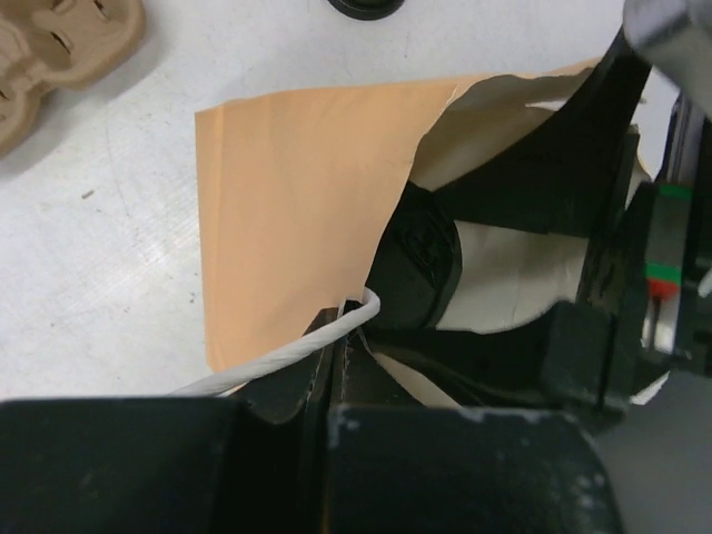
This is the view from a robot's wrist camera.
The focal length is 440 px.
Which lies at a shorter distance from the camera: point (101, 154) or point (577, 149)?
A: point (577, 149)
B: point (101, 154)
-> A: point (577, 149)
Calculate the distance from point (101, 154) to point (102, 101).
A: 2 centimetres
B: 9 centimetres
C: 1 centimetre
D: 5 centimetres
-> D: 5 centimetres
Tell me the distance between the camera and point (65, 105).
A: 38 centimetres
B: 71 centimetres
-> A: 38 centimetres
Tell me the distance between the camera and point (197, 217).
A: 195 centimetres
B: 89 centimetres
C: 41 centimetres
-> C: 41 centimetres
